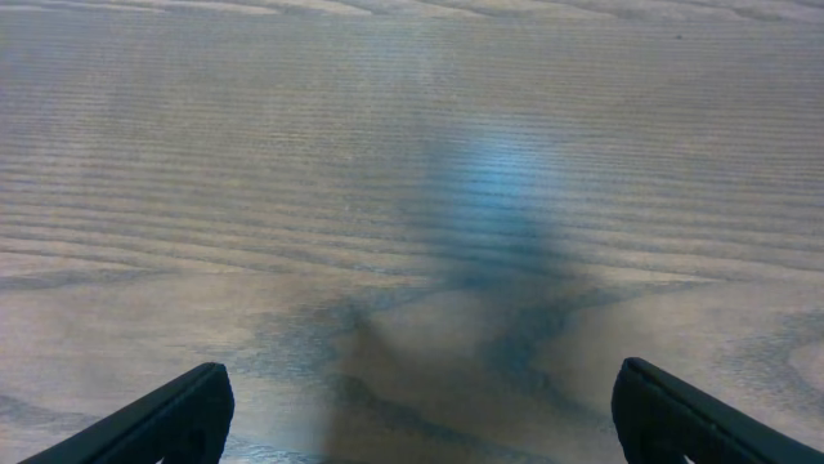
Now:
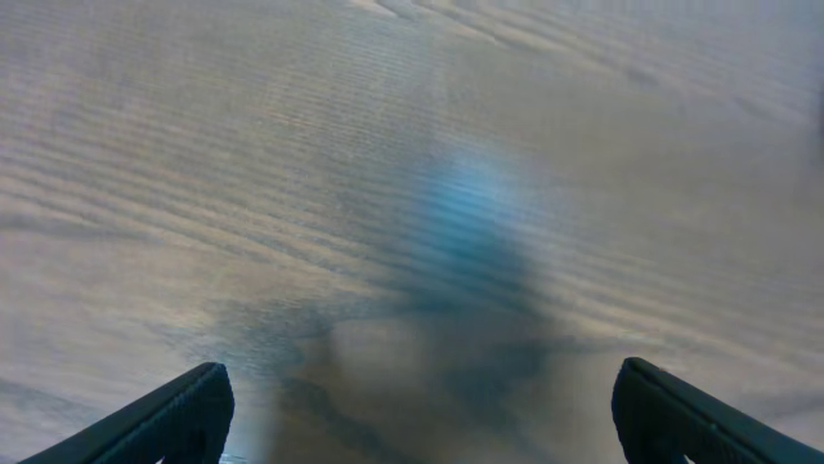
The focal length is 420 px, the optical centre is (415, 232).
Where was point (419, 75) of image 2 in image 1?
[402, 65]
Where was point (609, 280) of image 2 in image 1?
[627, 226]
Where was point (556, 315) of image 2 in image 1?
[577, 270]
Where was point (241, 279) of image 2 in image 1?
[269, 292]
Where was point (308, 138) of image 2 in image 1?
[307, 150]
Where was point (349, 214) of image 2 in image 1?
[358, 213]
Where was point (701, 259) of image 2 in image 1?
[723, 186]
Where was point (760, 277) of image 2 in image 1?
[794, 192]
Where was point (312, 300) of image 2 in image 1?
[336, 300]
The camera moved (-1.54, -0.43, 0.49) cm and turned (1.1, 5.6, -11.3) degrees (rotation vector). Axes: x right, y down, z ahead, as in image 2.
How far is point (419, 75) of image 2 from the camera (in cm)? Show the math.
Same point in image 1: (402, 65)
Lens distortion: small
Corrected for the turn = (402, 65) rotated by (-1.1, -5.6, 11.3) degrees = (393, 70)
Parallax in x = 393 − 419 = -26 px
Pixels from centre = 393 − 415 = -22 px
Depth = (focal length × move right − pixels from centre × move ahead) ÷ parallax = (420 × (-1.54) − (-22) × 0.49) ÷ (-26) = (-646.8 − (-10.78)) ÷ (-26) = -636.02 ÷ (-26) = 24.5 cm
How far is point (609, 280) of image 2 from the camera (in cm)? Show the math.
Same point in image 1: (627, 226)
Lens distortion: small
Corrected for the turn = (627, 226) rotated by (-1.1, -5.6, 11.3) degrees = (575, 270)
Parallax in x = 575 − 609 = -34 px
Pixels from centre = 575 − 415 = 160 px
Depth = (focal length × move right − pixels from centre × move ahead) ÷ parallax = (420 × (-1.54) − 160 × 0.49) ÷ (-34) = (-646.8 − 78.4) ÷ (-34) = -725.2 ÷ (-34) = 21.3 cm
